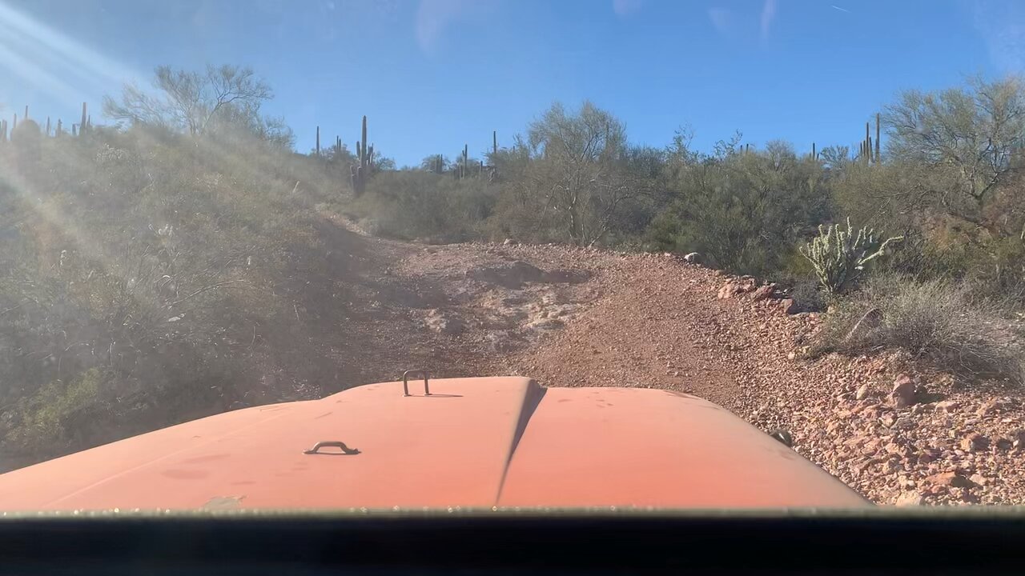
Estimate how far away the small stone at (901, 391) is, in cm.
724.6
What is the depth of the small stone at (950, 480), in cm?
543.0
